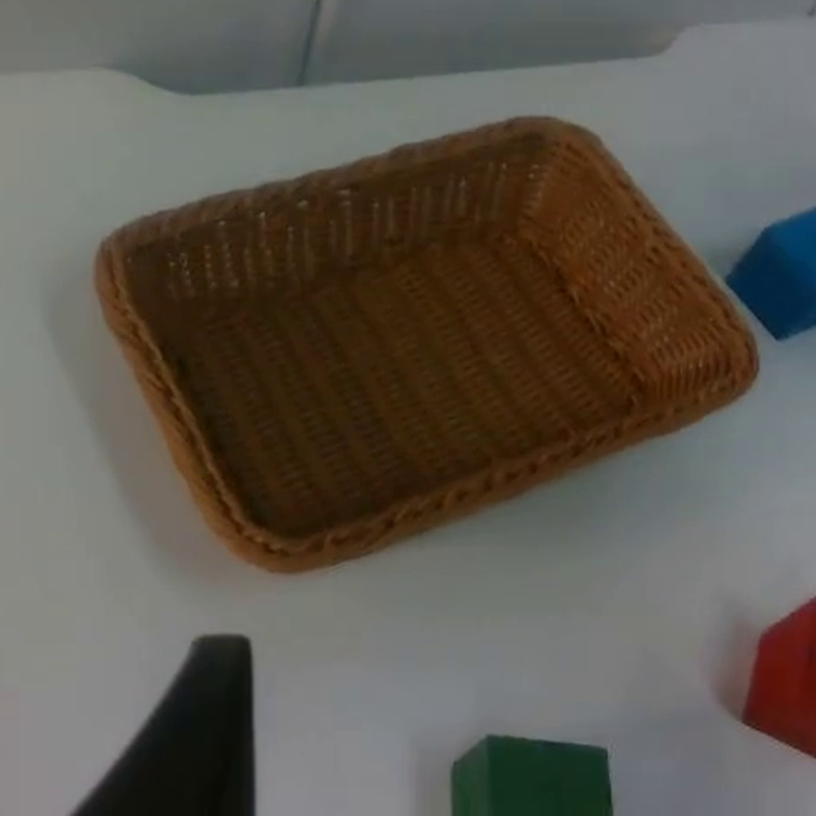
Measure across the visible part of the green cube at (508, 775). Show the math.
Actual span ≈ 6.4 cm
Edge pixels: (451, 775), (608, 775)
Apparent span = 608 − 451 = 157 px
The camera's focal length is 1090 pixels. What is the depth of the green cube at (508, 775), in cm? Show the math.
Depth = focal length × actual span / apparent span = 1090 × 6.4 / 157 = 44.4 cm
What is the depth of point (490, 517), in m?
0.540
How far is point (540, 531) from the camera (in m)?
0.541
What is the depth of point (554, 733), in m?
0.487
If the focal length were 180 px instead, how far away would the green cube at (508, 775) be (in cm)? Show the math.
Depth = focal length × actual span / apparent span = 180 × 6.4 / 157 = 7.3 cm
